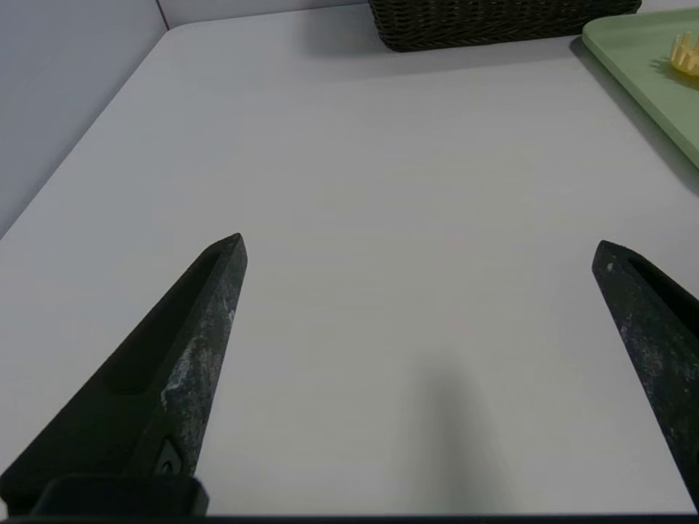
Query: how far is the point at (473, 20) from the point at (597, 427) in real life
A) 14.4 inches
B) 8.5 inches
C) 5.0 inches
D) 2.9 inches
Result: A)
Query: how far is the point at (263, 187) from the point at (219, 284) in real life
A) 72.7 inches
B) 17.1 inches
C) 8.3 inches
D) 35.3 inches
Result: C)
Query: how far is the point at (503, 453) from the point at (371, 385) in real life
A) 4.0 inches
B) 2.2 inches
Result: B)
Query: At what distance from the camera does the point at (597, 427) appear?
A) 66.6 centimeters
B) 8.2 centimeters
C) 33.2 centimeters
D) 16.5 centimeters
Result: D)
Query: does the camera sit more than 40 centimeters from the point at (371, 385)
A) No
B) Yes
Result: A)
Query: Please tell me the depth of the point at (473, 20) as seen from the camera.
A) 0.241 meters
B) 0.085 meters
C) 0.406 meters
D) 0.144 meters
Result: C)
